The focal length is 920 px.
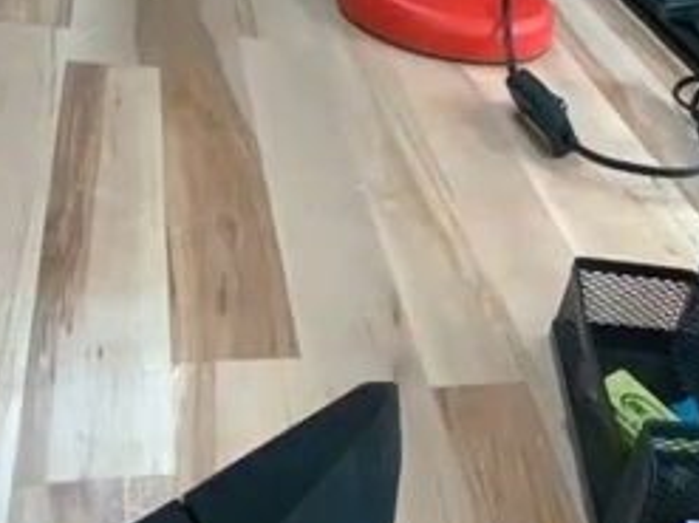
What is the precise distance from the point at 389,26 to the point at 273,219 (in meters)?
0.222

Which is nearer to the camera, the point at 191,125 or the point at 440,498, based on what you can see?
the point at 440,498

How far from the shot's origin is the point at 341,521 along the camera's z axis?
83mm

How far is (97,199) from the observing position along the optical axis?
1.343ft

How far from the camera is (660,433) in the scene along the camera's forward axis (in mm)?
251

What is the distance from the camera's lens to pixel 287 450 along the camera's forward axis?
0.088m

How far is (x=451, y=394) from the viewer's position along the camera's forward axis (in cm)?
33.8

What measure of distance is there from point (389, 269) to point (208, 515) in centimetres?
32.3

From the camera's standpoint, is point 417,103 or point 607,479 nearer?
point 607,479

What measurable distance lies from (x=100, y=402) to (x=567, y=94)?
364mm

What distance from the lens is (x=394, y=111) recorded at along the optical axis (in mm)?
516

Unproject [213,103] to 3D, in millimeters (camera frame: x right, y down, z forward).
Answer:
(-66, -81, 493)

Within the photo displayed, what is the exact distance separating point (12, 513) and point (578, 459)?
0.177 m

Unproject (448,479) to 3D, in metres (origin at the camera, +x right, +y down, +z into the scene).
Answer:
(0.034, 0.073, 0.305)

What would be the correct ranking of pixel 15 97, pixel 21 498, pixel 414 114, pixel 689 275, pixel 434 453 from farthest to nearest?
pixel 414 114, pixel 15 97, pixel 689 275, pixel 434 453, pixel 21 498

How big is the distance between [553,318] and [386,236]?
84mm

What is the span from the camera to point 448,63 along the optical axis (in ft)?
1.902

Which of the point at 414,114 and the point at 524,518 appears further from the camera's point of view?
the point at 414,114

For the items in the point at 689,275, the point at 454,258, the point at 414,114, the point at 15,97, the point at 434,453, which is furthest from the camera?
the point at 414,114

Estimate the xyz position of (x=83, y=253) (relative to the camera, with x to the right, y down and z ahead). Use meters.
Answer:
(-0.098, -0.003, 0.378)

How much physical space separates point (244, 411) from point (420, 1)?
0.353 meters

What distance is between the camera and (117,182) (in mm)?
421

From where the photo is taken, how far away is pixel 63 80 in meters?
0.488
